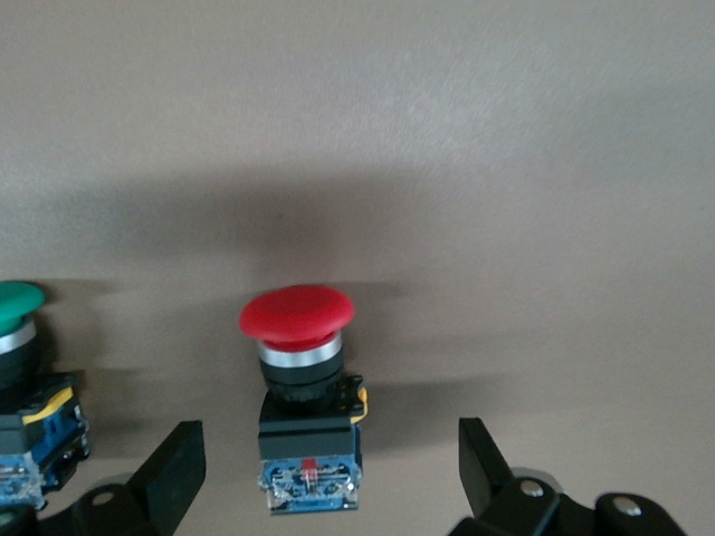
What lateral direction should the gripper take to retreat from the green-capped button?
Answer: right
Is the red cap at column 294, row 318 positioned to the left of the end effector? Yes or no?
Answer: yes
